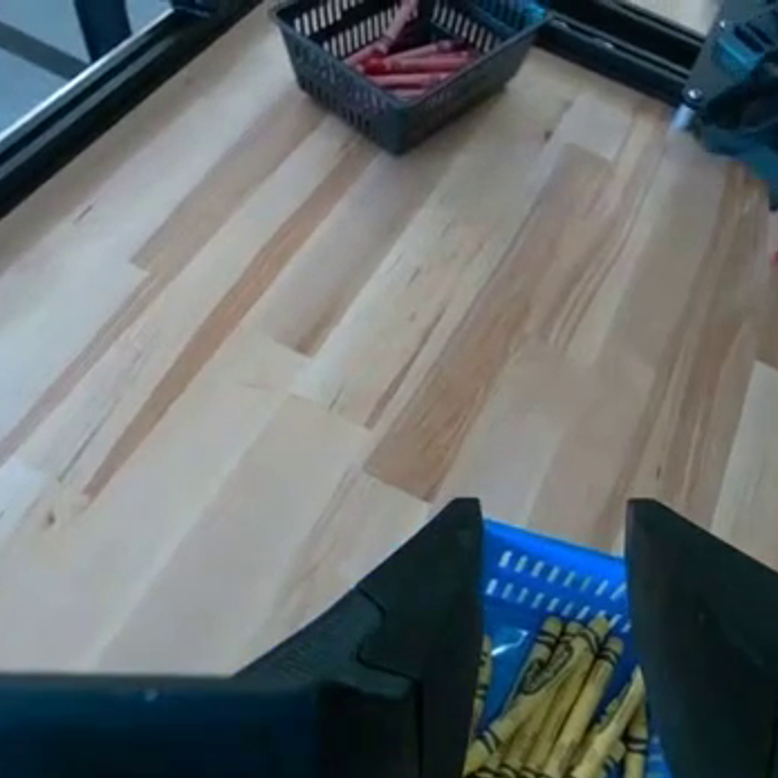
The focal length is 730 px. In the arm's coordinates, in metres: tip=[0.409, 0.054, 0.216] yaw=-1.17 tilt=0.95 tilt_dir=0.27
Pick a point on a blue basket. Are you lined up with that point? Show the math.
Blue basket: at (548, 579)
Going straight down, the gripper lands at: (424, 761)
Offset right in the picture: about 0.046 m
Offset up in the picture: about 0.066 m
Picture right, in the arm's axes = (cos(yaw), sin(yaw)) = (cos(-1.17), sin(-1.17)) = (0.390, -0.921)
Picture up, in the arm's axes = (-sin(yaw), cos(yaw)) = (0.921, 0.390)
Move = offset right * picture right + offset up * picture up = 0.046 * (0.390, -0.921) + 0.066 * (0.921, 0.390) = (0.079, -0.017) m
Goal = tip + move = (0.409, 0.054) + (0.079, -0.017) = (0.488, 0.037) m
Distance to move = sqrt(0.079^2 + (-0.017)^2) = 0.081 m
Lined up (within 0.02 m)? 0.081 >= 0.02, so no
